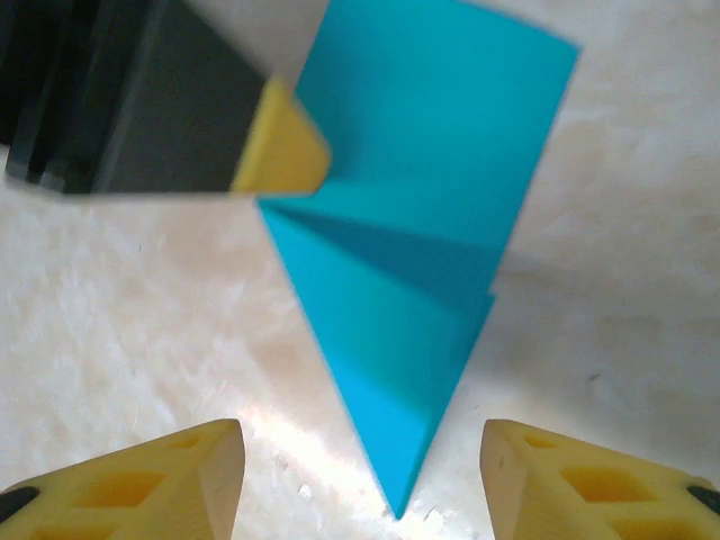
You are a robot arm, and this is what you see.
### Compute the norm of the vector from pixel (405, 87) to pixel (660, 295).
Options: 7.7 cm | 12.2 cm | 19.5 cm
12.2 cm

### What is the depth value of pixel (469, 433)?
Options: 59.8 cm | 16.7 cm | 31.7 cm
16.7 cm

### Find the distance between pixel (469, 433) and pixel (413, 59).
Options: 15.0 cm | 22.2 cm
15.0 cm

### Depth order question: does pixel (87, 452) come after pixel (413, 59) going away from the camera?
Options: Yes | No
Yes

